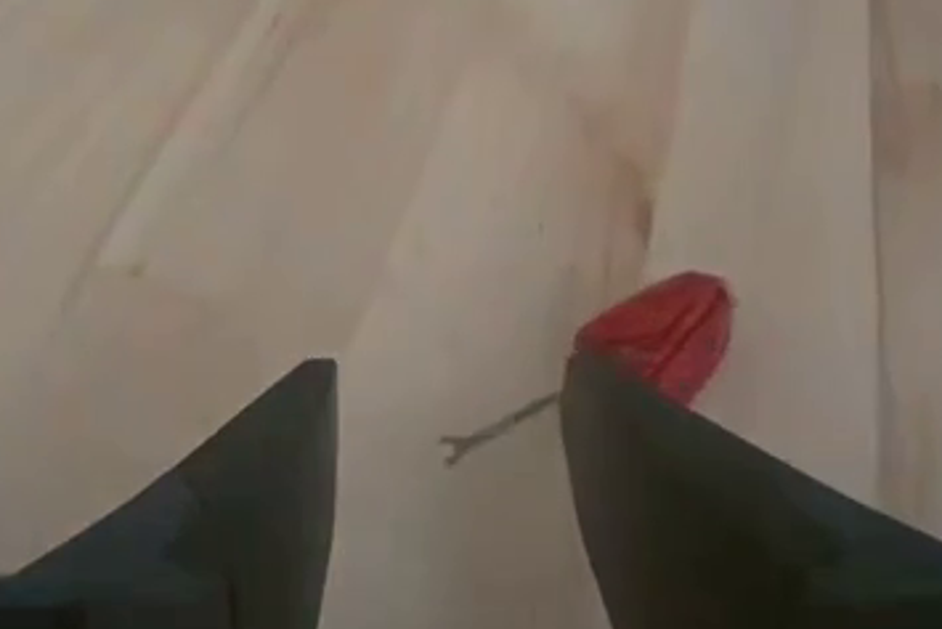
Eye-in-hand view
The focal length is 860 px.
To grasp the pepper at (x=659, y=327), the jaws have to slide right.
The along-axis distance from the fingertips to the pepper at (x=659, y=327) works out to 0.033 meters.
